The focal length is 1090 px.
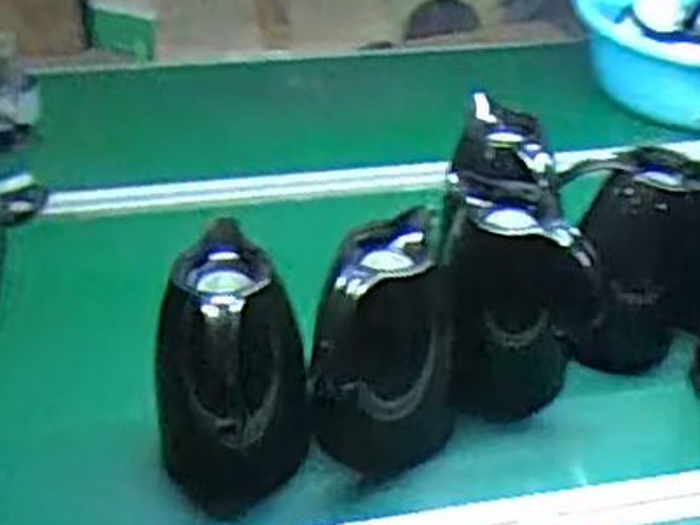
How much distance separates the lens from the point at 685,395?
1001 millimetres

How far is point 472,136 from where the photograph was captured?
104.6 cm

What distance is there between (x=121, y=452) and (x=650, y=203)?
1.700 feet

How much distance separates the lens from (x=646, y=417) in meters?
0.994

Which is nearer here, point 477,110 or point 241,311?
point 241,311

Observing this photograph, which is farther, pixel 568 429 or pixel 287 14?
pixel 287 14

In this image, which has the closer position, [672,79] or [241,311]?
[241,311]

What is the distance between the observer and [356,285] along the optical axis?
0.832m

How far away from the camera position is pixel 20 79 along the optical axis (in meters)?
1.336

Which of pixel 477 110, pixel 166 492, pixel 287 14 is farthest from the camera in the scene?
pixel 287 14

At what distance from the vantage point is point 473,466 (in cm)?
95.9

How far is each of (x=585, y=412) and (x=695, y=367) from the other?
0.116m

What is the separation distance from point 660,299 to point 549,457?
0.608 feet

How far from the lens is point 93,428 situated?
96.5 cm

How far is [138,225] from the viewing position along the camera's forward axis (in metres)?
1.100

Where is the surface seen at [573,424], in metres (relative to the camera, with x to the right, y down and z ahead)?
(0.206, 0.150, 0.991)

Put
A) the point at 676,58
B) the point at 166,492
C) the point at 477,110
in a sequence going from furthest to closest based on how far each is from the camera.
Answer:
the point at 676,58
the point at 477,110
the point at 166,492

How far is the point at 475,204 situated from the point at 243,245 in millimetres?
201

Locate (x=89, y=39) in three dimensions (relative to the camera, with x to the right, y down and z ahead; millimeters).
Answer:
(-658, -567, 2807)

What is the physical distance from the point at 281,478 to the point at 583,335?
32.0cm

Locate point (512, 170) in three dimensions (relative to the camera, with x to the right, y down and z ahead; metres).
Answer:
(0.150, -0.086, 0.997)

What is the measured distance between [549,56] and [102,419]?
86.1 centimetres

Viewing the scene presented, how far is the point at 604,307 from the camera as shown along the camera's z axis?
3.247ft
